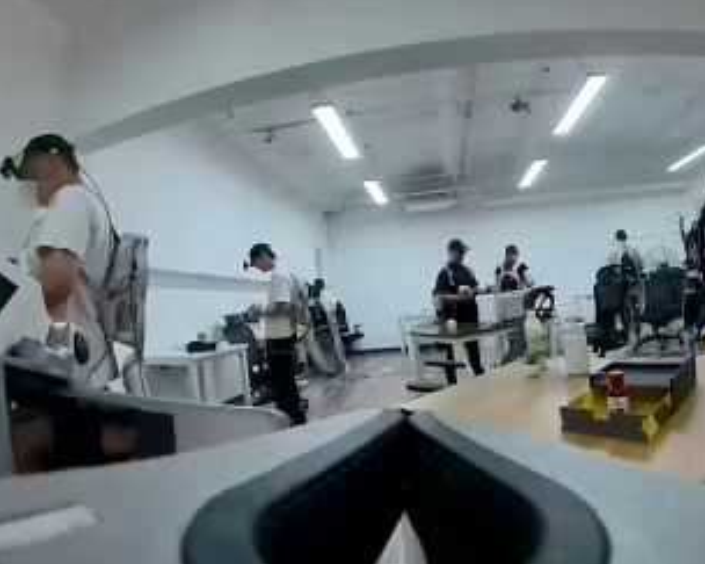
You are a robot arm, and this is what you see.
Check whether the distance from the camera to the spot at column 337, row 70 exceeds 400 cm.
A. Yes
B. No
B. No
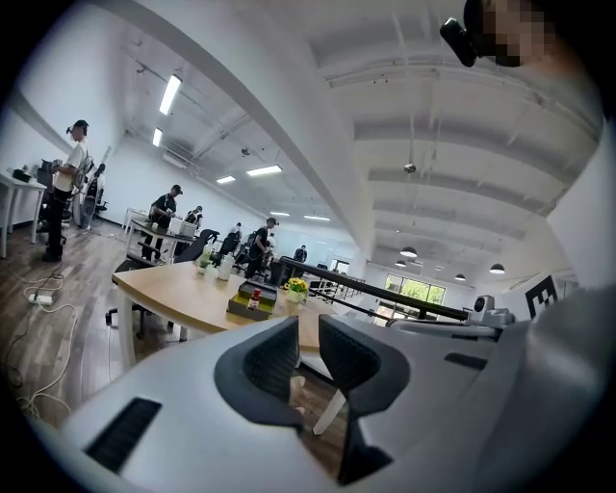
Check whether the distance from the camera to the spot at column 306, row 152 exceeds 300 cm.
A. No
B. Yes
A. No
